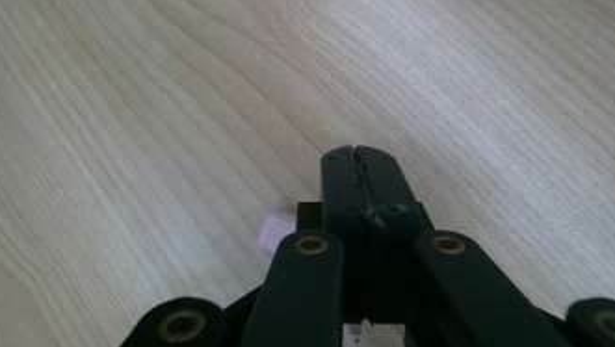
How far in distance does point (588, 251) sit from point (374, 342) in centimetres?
5.8

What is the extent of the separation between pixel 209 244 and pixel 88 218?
4.6cm

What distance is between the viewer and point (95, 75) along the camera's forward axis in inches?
5.62

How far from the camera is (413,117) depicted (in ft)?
0.37

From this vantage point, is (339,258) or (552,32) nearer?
(339,258)

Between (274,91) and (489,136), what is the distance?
0.06 m

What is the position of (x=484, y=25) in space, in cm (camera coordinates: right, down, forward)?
(4.9, -4.1, 10.8)

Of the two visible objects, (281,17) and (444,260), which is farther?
(281,17)

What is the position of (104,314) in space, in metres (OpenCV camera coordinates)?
(-0.065, 0.046, 0.134)

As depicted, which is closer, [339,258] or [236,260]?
[339,258]

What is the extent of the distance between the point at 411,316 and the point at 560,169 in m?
0.06

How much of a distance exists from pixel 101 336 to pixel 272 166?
79 millimetres

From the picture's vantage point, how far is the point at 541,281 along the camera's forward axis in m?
0.10

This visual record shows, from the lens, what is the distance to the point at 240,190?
0.408 ft

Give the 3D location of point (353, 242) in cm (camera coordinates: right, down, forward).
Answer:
(0.9, 1.3, 7.6)

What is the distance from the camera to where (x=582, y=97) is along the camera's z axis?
10.0 cm

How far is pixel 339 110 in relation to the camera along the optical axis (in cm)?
11.8

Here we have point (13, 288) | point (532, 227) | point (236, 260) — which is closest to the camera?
point (532, 227)

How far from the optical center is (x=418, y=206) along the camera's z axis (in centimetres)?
8.3

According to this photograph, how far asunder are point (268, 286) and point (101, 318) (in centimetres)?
10.0

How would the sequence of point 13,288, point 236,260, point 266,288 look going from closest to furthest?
1. point 266,288
2. point 236,260
3. point 13,288

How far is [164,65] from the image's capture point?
0.444 feet

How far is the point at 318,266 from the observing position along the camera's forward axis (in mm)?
66
